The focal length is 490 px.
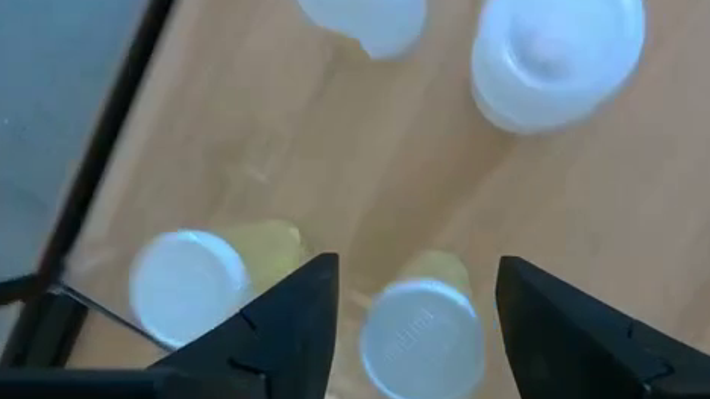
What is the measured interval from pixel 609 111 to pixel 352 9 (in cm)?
8.4

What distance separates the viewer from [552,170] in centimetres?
15.0

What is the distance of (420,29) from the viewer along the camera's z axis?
152mm

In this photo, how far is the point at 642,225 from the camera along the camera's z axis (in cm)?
14.7

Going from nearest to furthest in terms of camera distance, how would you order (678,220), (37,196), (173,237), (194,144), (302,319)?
(302,319)
(173,237)
(678,220)
(194,144)
(37,196)

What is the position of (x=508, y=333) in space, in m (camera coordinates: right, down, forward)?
(0.031, 0.026, 0.096)

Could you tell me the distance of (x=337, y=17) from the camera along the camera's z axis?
123mm

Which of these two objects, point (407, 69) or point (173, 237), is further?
point (407, 69)

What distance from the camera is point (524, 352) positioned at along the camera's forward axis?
88 mm

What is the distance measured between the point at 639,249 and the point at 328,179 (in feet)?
0.330

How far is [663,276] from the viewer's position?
147mm

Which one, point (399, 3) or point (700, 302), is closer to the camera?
point (399, 3)

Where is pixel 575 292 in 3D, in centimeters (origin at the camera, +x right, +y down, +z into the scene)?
(3.8, 1.6, 8.2)

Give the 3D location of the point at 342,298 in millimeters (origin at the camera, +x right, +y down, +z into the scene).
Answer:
(-4, 34, 168)

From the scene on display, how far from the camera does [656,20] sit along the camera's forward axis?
0.140 meters

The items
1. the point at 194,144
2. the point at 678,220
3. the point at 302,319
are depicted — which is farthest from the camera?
the point at 194,144

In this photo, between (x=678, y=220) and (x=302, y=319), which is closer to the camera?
(x=302, y=319)

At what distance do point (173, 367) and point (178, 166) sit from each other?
12.5 cm

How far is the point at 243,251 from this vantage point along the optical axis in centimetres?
17.2

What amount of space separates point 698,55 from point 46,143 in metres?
0.906

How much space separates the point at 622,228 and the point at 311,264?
104 mm

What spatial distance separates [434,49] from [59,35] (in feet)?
2.760

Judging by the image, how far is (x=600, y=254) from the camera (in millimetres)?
150
